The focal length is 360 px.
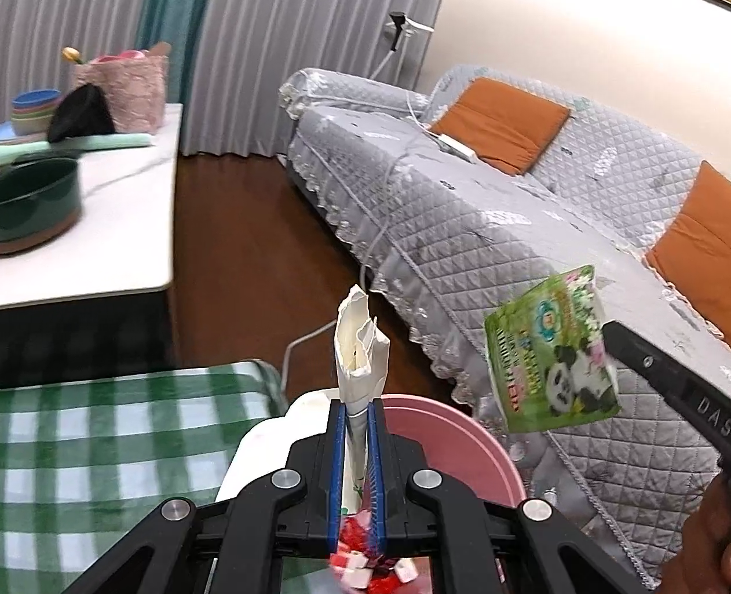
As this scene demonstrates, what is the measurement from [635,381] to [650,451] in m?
0.108

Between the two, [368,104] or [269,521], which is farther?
[368,104]

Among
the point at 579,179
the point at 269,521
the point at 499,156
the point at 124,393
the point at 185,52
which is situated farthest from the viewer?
the point at 185,52

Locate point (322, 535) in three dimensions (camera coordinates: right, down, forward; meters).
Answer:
(-0.009, 0.049, 0.061)

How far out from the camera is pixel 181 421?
260 millimetres

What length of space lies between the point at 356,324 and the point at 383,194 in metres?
0.820

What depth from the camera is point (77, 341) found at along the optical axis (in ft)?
0.753

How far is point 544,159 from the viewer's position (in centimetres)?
115.9

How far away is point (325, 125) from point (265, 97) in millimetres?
886

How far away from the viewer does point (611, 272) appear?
22.81 inches

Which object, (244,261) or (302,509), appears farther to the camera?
(244,261)

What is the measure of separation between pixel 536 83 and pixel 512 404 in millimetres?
1494

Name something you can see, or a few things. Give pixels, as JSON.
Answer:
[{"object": "checked table", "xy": [10, 464]}]

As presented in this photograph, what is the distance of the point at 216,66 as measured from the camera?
1.535 m

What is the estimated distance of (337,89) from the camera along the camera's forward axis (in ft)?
4.688

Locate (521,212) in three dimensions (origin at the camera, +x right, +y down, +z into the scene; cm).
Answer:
(34.0, -18.8, 71.6)

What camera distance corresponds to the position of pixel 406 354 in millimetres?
890

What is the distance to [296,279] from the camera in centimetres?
105.1
